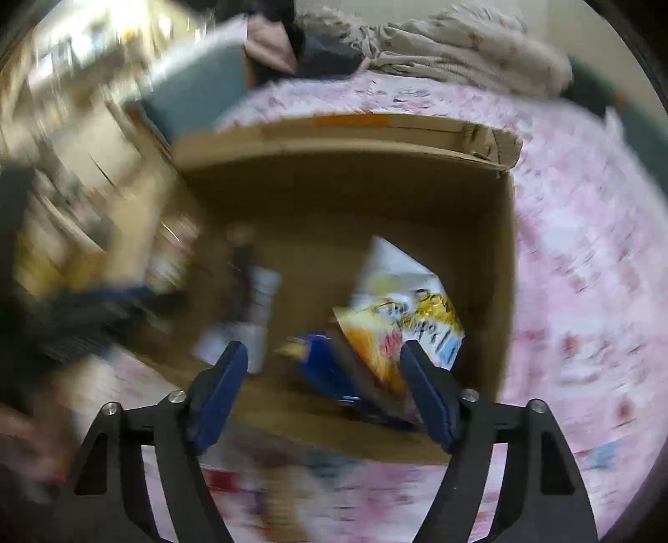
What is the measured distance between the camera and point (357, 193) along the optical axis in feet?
0.663

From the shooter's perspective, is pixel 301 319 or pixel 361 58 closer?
pixel 301 319

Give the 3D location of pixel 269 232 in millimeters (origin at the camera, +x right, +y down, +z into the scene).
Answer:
(-57, -47, 262)

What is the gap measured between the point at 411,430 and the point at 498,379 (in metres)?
0.069

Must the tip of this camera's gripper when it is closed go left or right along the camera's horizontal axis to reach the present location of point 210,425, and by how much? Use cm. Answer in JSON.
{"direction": "left", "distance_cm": 3.9}

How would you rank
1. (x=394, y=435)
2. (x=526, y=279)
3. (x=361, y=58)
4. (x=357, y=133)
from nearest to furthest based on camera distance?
(x=394, y=435)
(x=526, y=279)
(x=357, y=133)
(x=361, y=58)

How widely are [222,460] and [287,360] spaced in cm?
12.8

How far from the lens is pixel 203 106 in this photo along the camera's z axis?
0.476m

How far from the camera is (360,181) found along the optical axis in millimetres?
184

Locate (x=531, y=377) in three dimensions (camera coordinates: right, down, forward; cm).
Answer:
(20.1, 9.6, 17.4)

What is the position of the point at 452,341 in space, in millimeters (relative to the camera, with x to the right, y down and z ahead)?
(74, 37, 132)

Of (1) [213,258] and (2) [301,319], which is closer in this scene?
(2) [301,319]

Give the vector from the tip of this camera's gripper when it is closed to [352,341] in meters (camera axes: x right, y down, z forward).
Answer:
(0.015, -0.003, 0.005)

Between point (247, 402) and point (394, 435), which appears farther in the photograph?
point (247, 402)

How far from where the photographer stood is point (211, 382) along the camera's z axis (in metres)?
0.082

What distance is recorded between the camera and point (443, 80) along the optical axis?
0.541 metres

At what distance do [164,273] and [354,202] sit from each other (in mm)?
186

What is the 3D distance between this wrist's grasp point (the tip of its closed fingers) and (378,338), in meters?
0.029

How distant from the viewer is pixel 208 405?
7.2 centimetres

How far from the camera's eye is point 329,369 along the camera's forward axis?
6.30 inches

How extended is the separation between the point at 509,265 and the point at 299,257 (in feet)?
0.599

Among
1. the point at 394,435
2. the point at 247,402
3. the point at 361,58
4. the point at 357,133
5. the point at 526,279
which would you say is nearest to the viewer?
the point at 394,435

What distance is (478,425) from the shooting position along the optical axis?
0.058 metres

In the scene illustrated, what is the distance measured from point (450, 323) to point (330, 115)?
0.960ft

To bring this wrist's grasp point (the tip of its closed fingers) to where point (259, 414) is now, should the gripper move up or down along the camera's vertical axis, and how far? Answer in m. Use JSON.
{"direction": "down", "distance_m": 0.055}

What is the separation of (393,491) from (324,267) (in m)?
0.219

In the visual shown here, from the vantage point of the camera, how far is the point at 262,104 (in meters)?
0.547
